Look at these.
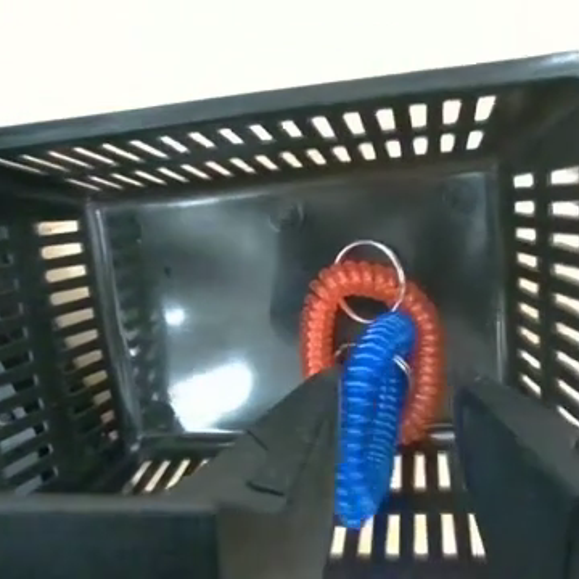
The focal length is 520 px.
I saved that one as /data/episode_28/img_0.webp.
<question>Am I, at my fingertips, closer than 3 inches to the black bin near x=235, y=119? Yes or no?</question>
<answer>yes</answer>
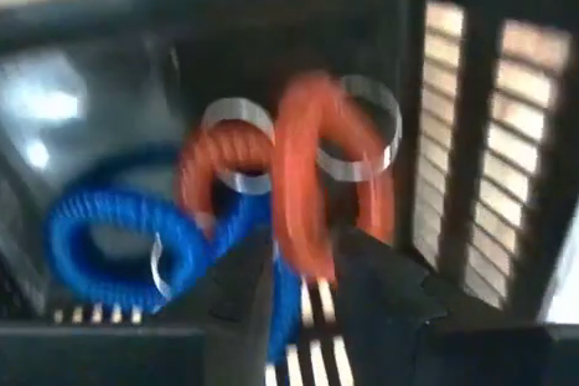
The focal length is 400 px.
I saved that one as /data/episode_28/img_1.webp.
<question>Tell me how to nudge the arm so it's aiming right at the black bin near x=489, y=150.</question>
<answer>1.5 inches right / 1.1 inches up</answer>
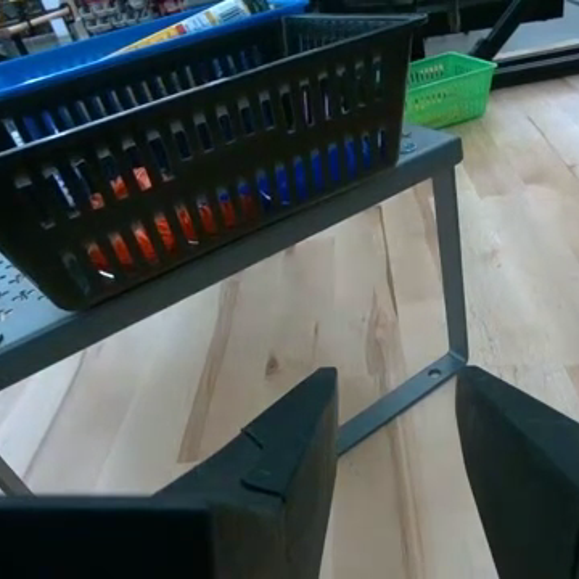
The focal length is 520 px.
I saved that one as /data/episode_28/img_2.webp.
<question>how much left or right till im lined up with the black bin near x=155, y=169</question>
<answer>2.6 inches left</answer>
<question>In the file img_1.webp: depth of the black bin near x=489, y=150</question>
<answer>about 3.4 inches</answer>
